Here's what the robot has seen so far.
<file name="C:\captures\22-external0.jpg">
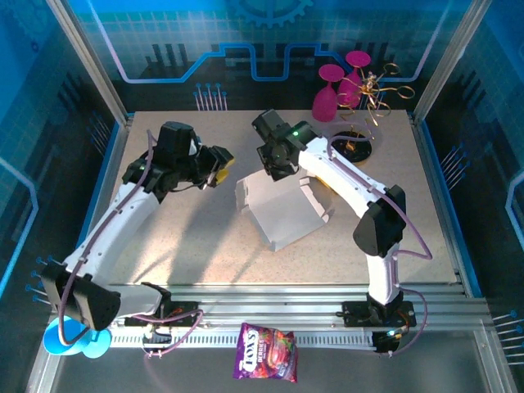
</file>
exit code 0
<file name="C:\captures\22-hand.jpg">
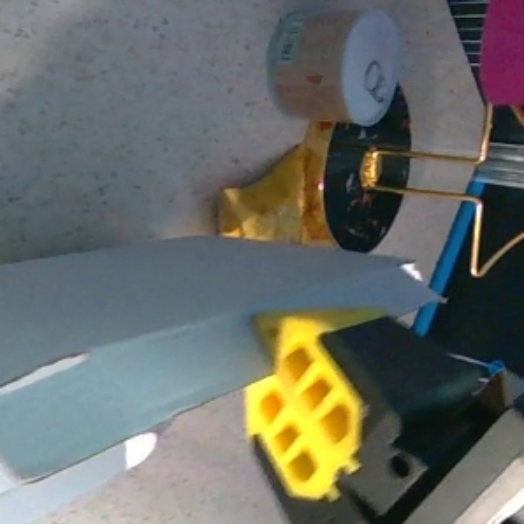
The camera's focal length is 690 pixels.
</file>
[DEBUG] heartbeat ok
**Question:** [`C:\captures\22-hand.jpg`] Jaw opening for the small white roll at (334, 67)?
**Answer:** 6.9 centimeters.

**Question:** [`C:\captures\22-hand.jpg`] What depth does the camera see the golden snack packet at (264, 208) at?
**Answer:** 46.6 centimeters.

